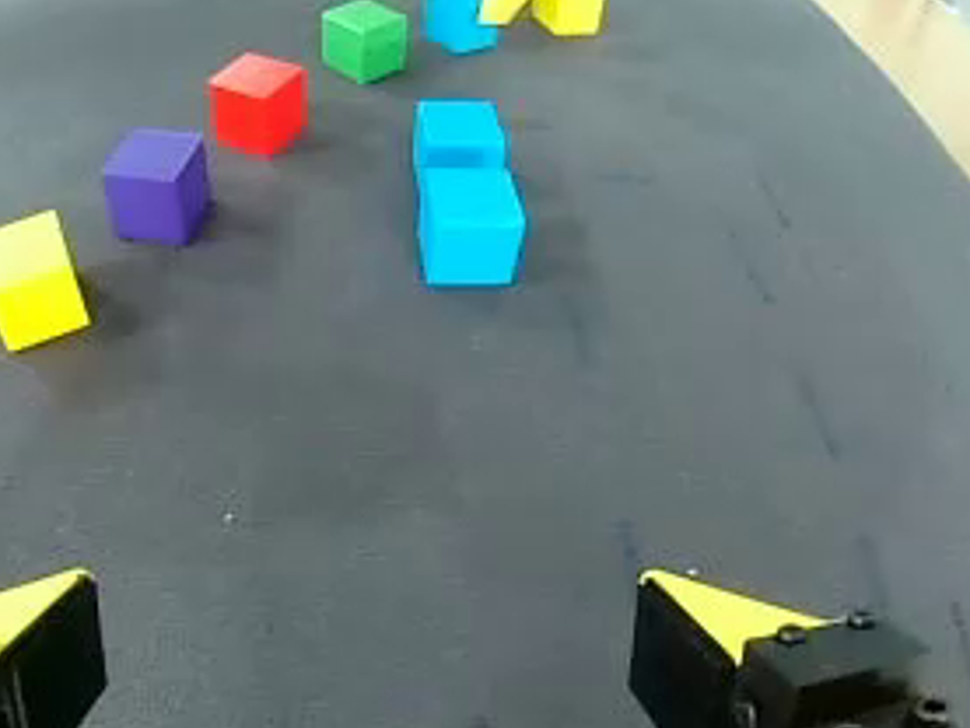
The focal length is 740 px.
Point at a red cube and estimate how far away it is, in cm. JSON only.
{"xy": [257, 96], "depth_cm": 28.2}
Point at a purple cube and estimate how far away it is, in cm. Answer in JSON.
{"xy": [155, 173], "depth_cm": 24.4}
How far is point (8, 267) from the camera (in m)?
0.21
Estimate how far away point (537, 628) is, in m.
0.18
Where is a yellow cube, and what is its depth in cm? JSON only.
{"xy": [26, 264], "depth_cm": 21.2}
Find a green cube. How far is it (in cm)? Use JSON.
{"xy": [365, 36], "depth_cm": 32.9}
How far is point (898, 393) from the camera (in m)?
0.23
